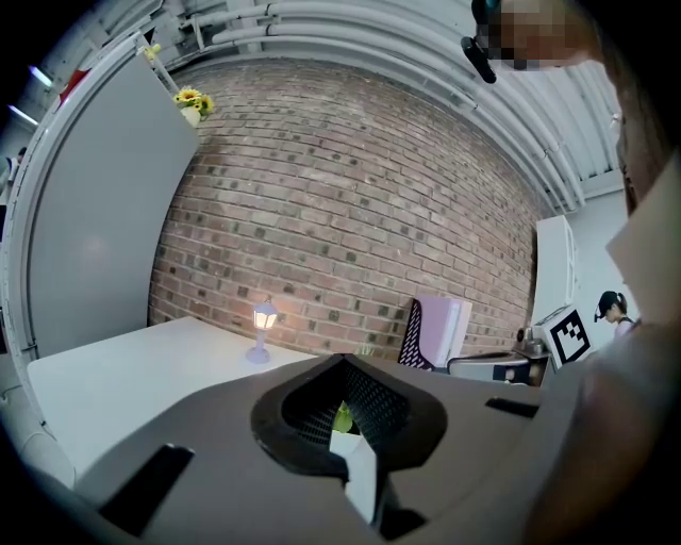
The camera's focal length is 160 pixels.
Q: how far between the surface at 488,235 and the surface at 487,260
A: 152 millimetres.
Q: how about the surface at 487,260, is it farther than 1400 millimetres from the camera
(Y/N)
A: N.
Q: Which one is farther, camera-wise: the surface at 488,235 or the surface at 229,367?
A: The surface at 488,235.
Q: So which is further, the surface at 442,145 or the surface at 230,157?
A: The surface at 442,145.
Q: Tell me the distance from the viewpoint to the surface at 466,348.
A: 698 millimetres.
